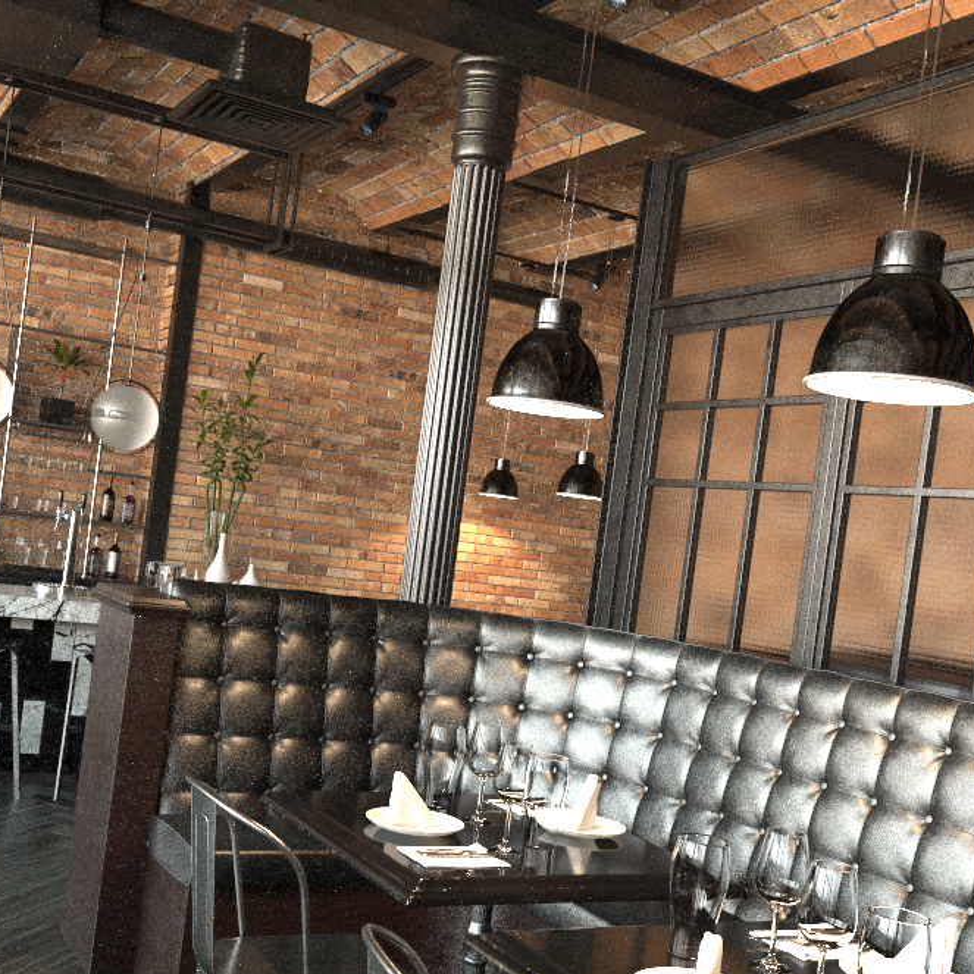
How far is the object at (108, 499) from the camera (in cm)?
853.3
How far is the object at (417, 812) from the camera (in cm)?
305.4
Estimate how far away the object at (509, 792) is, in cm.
293.3
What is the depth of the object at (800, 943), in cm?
248.8
